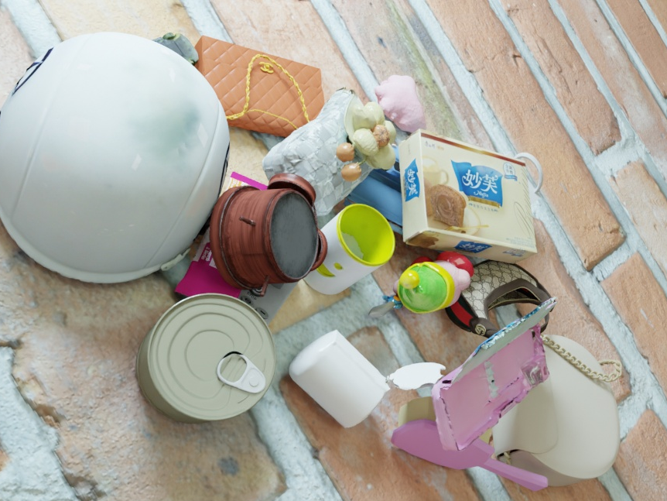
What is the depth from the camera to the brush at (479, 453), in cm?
91.1
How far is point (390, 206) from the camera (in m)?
1.002
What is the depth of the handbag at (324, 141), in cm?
90.3
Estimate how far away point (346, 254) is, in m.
0.853
